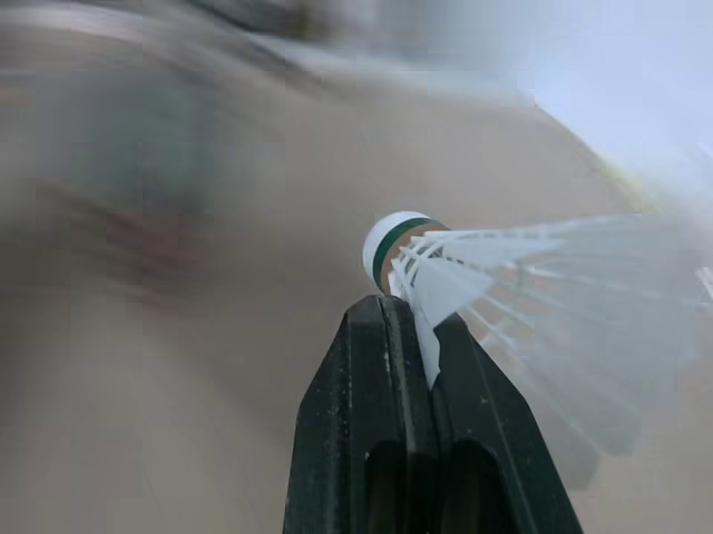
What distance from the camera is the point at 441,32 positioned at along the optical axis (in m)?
0.856

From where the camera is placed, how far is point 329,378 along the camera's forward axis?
0.067 metres

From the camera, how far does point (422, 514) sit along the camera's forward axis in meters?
0.060

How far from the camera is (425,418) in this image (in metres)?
0.060

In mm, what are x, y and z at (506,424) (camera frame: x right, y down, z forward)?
(20, 21, 59)

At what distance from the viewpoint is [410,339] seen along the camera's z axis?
7.1 cm

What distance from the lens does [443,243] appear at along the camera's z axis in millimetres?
106

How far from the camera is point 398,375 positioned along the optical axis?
65 mm

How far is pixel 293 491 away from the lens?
5.5 cm

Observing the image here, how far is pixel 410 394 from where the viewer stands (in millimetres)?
62

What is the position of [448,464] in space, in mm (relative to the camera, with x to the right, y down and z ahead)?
(12, 26, 58)
